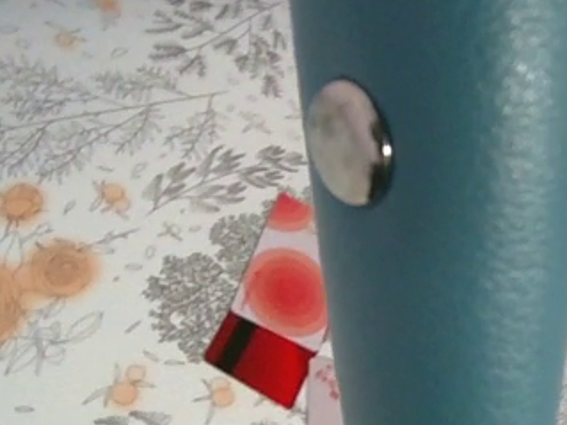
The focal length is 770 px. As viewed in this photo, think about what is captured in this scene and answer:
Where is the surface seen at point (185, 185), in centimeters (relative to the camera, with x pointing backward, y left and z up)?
(-44.7, 5.2, 1.5)

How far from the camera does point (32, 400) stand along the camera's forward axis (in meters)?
0.363

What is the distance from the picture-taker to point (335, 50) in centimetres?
4.1

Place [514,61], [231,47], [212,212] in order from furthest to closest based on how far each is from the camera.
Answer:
[231,47], [212,212], [514,61]

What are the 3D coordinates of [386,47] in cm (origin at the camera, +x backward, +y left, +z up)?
(-3.9, -0.5, 0.8)

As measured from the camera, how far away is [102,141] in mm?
439

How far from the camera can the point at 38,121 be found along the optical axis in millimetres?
430

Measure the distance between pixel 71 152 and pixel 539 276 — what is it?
0.408 m

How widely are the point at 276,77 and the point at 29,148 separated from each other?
0.163 metres

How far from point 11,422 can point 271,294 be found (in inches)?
5.59

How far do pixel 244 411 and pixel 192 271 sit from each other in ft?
0.259

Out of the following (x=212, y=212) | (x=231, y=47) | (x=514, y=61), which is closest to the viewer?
(x=514, y=61)

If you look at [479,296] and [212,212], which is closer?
[479,296]

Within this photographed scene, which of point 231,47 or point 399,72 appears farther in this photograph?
point 231,47

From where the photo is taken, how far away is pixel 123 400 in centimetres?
37.8

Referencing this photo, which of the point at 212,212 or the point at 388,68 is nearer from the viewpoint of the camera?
the point at 388,68

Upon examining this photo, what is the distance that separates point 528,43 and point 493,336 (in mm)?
16

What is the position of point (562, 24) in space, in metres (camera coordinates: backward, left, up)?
(-0.037, -0.014, 0.010)

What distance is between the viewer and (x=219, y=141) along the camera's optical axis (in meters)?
0.470

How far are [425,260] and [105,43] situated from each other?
0.453 metres

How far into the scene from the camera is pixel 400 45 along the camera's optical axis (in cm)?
3.8

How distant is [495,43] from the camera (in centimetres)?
3.7

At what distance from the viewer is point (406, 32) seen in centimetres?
3.8
